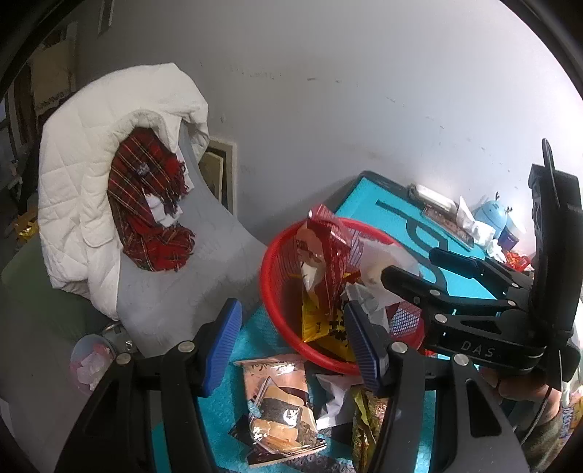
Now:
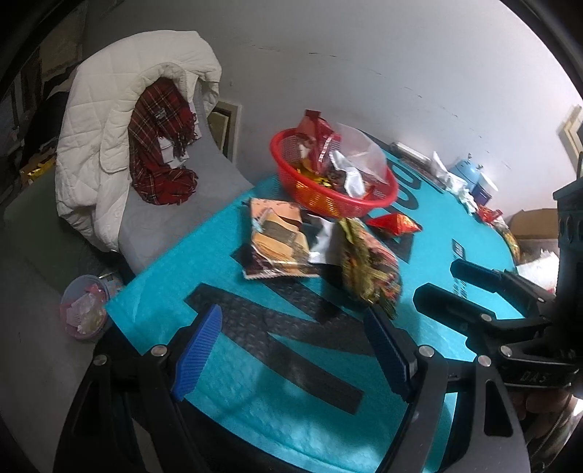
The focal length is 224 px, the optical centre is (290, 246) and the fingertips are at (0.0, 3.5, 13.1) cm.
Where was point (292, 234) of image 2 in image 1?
[296, 410]
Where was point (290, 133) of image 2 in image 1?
[289, 235]
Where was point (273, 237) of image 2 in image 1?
[274, 420]
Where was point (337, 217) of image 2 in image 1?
[351, 376]
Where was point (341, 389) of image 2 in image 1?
out of view
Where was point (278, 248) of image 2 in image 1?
[281, 432]
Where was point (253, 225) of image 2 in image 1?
[249, 410]
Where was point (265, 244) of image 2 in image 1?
[265, 431]
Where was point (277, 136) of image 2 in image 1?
[272, 248]
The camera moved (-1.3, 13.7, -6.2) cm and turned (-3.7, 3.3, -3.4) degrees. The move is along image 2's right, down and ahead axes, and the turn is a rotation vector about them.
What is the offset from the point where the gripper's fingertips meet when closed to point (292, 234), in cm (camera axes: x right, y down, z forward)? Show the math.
Match in image 1: (296, 410)
Lens distortion: too large to triangulate
Estimated depth ≈ 21.7 cm
Right of the camera = (x - centre x) × depth / focal length = (292 - 290) × 21.7 / 224 = 0.2 cm
Down from the camera = (y - centre y) × depth / focal length = (234 - 246) × 21.7 / 224 = -1.2 cm
Offset = (right, down, depth) - fingertips = (0.2, -1.2, 21.7) - (0.0, 3.5, 13.1) = (0.2, -4.7, 8.6) cm
Would closing now pinch that exact spot? no
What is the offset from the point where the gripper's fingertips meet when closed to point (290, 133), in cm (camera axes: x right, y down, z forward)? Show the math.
Match in image 1: (289, 235)
Lens distortion: too large to triangulate
Estimated depth ≈ 29.0 cm
Right of the camera ≈ 0.0 cm
Down from the camera ≈ -16.1 cm
Offset = (right, down, depth) - fingertips = (0.0, -16.1, 29.0) - (0.0, 3.5, 13.1) = (0.0, -19.6, 15.9) cm
Would closing now pinch that exact spot? no
